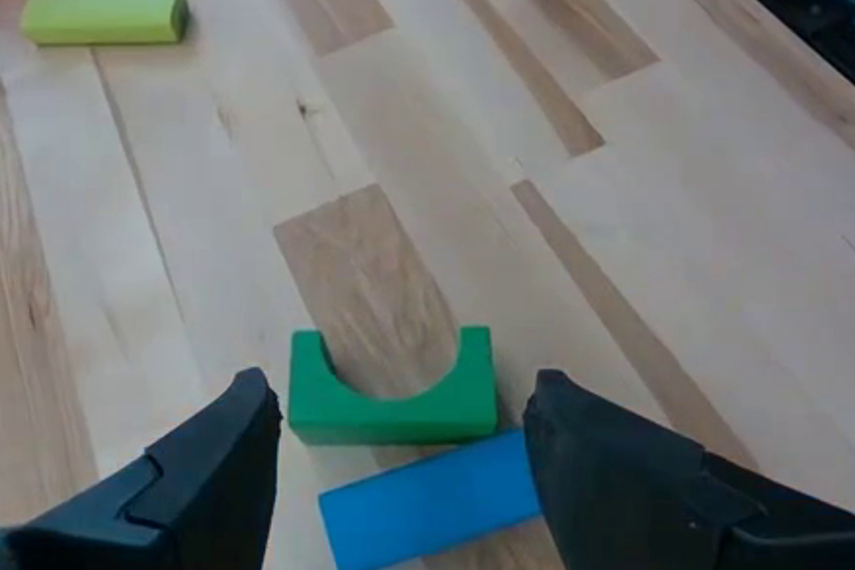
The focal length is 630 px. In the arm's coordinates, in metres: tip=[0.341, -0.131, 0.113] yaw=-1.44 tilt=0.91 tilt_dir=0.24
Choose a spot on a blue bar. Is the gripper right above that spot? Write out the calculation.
Blue bar: at (432, 500)
Spot straight below the gripper: (419, 515)
Error right in the picture: about 0.004 m
Error up in the picture: about 0.003 m
Picture right, in the arm's axes = (cos(yaw), sin(yaw)) = (cos(-1.44), sin(-1.44)) = (0.130, -0.991)
Picture up, in the arm's axes = (-sin(yaw), cos(yaw)) = (0.991, 0.130)
Move = error right * picture right + error up * picture up = 0.004 * (0.130, -0.991) + 0.003 * (0.991, 0.130) = (0.003, -0.004) m
New position = tip + move = (0.341, -0.131) + (0.003, -0.004) = (0.344, -0.135) m
Distance to move = sqrt(0.003^2 + (-0.004)^2) = 0.005 m
Lined up (within 0.02 m)? 0.005 < 0.02, so yes
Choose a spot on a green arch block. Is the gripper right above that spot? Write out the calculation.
Green arch block: at (393, 420)
Spot straight below the gripper: (419, 515)
Error right in the picture: about -0.005 m
Error up in the picture: about 0.023 m
Picture right, in the arm's axes = (cos(yaw), sin(yaw)) = (cos(-1.44), sin(-1.44)) = (0.130, -0.991)
Picture up, in the arm's axes = (-sin(yaw), cos(yaw)) = (0.991, 0.130)
Move = error right * picture right + error up * picture up = -0.005 * (0.130, -0.991) + 0.023 * (0.991, 0.130) = (0.022, 0.008) m
New position = tip + move = (0.341, -0.131) + (0.022, 0.008) = (0.363, -0.123) m
Distance to move = sqrt(0.022^2 + 0.008^2) = 0.023 m
Lined up (within 0.02 m)? 0.023 >= 0.02, so no
